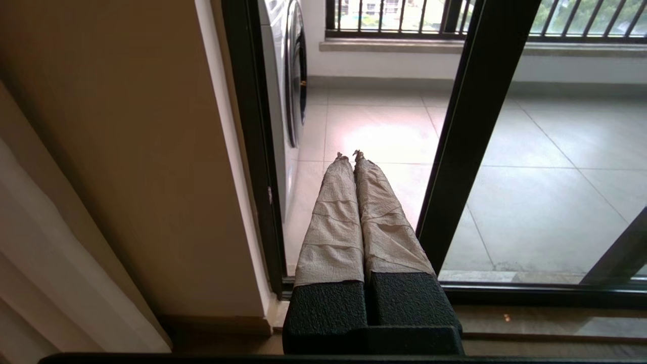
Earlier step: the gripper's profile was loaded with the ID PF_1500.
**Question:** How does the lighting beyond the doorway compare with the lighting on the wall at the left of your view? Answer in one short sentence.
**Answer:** The area beyond the doorway is brightly lit by daylight, while the wall on the left is dimmer.

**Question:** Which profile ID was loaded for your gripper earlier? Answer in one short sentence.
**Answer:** The profile ID loaded earlier was PF_1500.

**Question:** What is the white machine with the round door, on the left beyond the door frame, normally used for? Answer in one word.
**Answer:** Laundry

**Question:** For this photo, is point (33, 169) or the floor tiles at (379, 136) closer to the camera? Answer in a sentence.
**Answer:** From the camera's viewpoint, the closer of point (33, 169) and the floor tiles at (379, 136) is point (33, 169).

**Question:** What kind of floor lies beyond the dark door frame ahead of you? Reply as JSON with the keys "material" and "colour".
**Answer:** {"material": "tile", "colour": "light grey"}

